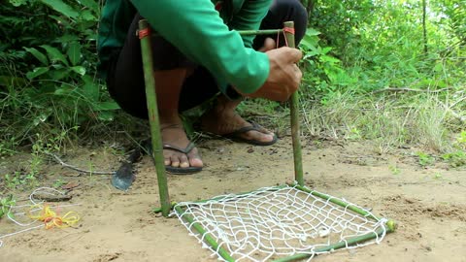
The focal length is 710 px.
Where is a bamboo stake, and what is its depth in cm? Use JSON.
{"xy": [154, 116], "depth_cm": 174.7}
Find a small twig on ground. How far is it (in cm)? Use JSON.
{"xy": [79, 169], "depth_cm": 209.7}
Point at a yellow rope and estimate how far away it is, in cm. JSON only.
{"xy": [54, 217], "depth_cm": 172.9}
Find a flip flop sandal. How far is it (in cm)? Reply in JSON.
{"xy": [249, 141], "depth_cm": 237.7}
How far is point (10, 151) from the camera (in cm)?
219.1
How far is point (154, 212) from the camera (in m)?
1.785
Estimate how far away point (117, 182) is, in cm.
198.1
